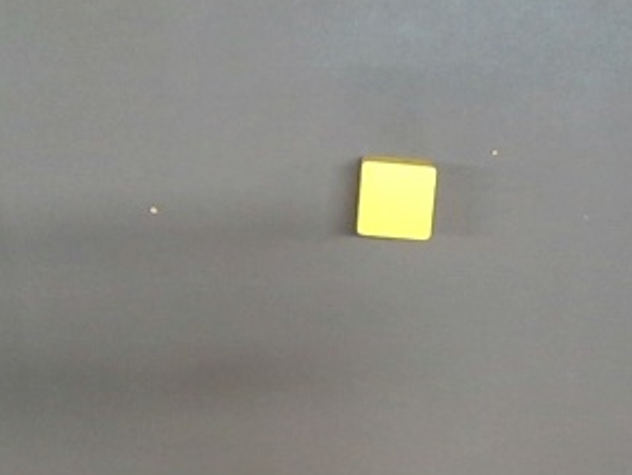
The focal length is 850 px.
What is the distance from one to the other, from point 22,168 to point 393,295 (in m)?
0.285

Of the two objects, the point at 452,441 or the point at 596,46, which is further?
the point at 452,441

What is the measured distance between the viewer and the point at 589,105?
596mm

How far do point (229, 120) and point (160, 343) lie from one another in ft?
0.578

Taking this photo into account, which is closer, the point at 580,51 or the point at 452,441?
the point at 580,51

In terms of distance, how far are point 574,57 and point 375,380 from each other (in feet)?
0.902

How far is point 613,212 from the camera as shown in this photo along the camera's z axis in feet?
1.995

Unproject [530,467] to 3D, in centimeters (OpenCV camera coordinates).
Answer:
(17.1, 18.3, 64.7)

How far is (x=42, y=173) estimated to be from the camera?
0.630 m

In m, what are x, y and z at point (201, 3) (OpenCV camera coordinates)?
(-0.077, -0.159, 0.602)

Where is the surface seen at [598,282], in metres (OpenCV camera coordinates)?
(0.211, 0.033, 0.618)

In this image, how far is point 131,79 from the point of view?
61.4 cm

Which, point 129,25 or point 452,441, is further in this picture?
point 452,441

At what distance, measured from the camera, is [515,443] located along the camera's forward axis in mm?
645

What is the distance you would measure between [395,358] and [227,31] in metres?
0.265

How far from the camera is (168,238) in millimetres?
633

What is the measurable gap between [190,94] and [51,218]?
139mm

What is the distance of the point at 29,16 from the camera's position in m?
0.611

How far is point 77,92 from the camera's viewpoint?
618mm

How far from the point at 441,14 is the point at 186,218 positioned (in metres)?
0.231

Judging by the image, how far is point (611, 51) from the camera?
0.589m
